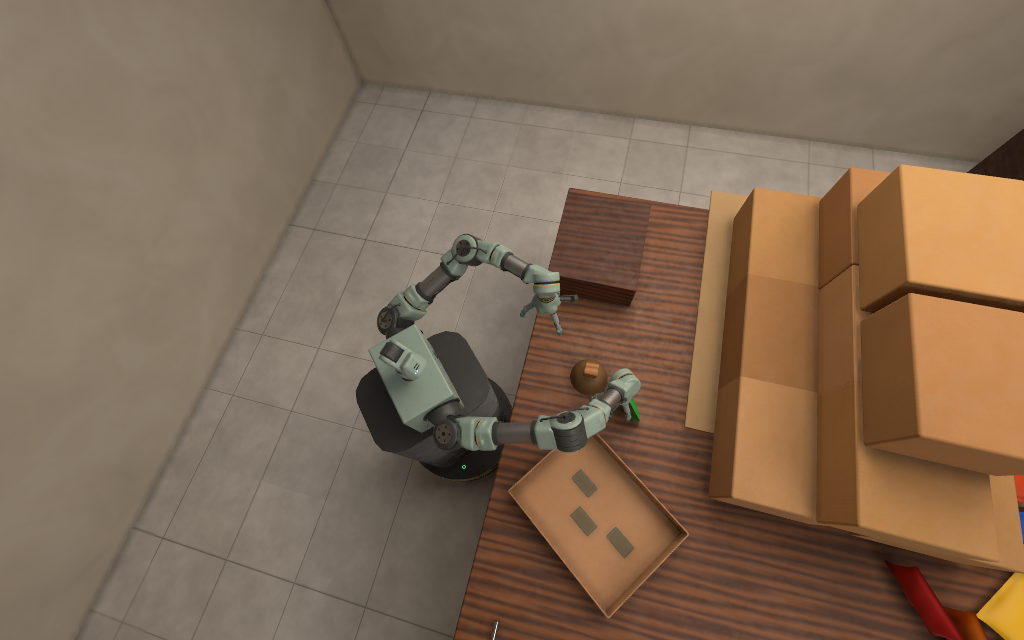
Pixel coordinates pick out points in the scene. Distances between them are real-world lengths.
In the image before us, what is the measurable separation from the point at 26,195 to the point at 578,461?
233.4 cm

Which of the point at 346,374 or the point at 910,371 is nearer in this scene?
the point at 910,371

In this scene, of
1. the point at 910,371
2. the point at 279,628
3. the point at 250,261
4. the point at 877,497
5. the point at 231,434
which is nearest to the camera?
the point at 910,371

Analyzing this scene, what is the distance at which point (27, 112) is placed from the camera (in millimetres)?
1627

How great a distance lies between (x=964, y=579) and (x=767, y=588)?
62.6 cm

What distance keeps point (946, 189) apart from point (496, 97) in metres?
2.850

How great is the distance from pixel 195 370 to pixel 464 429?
2.162m

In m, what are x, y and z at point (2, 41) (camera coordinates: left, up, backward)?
(1.775, 0.970, -1.525)

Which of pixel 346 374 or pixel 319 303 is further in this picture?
pixel 319 303

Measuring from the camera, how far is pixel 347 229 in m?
3.036

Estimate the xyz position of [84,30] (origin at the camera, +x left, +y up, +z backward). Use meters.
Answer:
(1.700, 1.152, -1.742)

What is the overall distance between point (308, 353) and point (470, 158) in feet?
5.743

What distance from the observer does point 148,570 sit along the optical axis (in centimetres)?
230.9

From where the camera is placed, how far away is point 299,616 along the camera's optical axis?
7.141ft

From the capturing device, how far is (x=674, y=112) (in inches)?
121.68

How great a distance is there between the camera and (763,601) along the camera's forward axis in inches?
56.85

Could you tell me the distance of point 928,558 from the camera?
1.454 m

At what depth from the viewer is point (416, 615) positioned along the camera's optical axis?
214.1cm

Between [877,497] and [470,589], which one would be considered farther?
[470,589]

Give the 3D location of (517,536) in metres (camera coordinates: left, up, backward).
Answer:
(-0.020, -0.777, -1.571)

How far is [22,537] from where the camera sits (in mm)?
1896

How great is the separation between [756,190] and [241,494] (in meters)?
2.966

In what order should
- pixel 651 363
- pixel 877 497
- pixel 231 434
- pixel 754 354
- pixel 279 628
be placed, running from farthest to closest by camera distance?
pixel 231 434
pixel 279 628
pixel 651 363
pixel 754 354
pixel 877 497
